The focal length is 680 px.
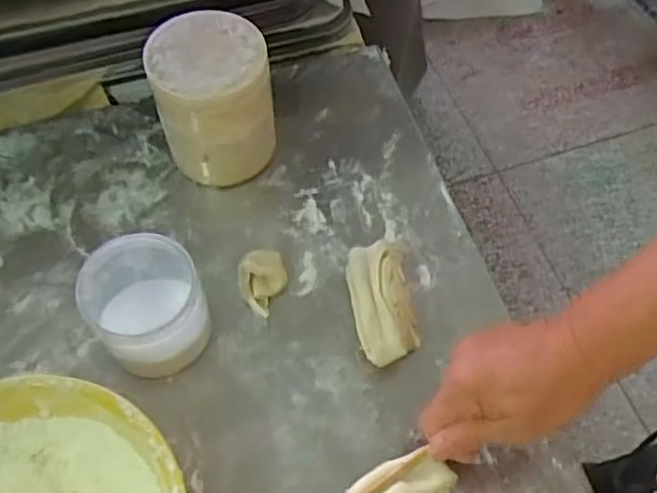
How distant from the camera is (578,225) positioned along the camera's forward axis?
4.973 feet

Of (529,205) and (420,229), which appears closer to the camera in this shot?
(420,229)

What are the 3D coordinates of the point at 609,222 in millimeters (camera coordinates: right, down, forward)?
(629, -53, 1510)

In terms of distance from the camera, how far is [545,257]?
1.473 metres

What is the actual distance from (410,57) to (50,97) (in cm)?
100.0

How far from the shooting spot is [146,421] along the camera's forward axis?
0.429m

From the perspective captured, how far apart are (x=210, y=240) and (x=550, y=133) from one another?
49.53 inches

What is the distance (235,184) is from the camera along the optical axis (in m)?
0.622

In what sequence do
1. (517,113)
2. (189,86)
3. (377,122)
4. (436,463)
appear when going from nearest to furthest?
(436,463) < (189,86) < (377,122) < (517,113)

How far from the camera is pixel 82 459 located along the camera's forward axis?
0.480m

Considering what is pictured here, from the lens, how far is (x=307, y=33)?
729mm

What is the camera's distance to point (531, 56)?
1.761 m

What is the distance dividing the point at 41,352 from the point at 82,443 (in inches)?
4.28

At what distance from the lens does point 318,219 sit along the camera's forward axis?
60.5 centimetres

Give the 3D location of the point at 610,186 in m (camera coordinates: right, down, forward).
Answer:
(0.653, -0.140, 1.561)

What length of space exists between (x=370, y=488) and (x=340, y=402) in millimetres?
89

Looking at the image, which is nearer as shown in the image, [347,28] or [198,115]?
[198,115]

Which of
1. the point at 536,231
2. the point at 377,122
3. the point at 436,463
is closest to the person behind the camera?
the point at 436,463

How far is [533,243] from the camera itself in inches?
58.62

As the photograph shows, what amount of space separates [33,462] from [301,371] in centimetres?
20.0

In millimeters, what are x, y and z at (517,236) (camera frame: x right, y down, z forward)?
(419, -23, 1500)

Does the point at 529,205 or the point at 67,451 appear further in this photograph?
the point at 529,205

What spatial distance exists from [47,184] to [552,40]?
59.41 inches
